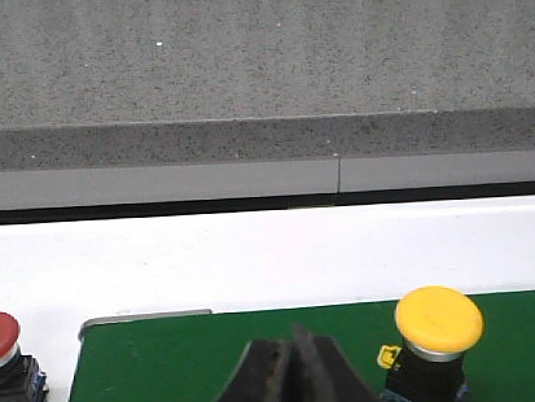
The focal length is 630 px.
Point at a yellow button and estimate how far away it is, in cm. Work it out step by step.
Position in the image: (438, 319)
Edge pixels: (395, 319), (482, 319)
Size in pixels = 482 - 395 = 87 px
Actual size ≈ 3.9 cm
Distance from the camera = focal length · actual size / size in pixels = 630 · 3.9 / 87 = 28.2 cm
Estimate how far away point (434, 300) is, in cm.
29.8
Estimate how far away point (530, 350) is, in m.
0.358
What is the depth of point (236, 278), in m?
0.505
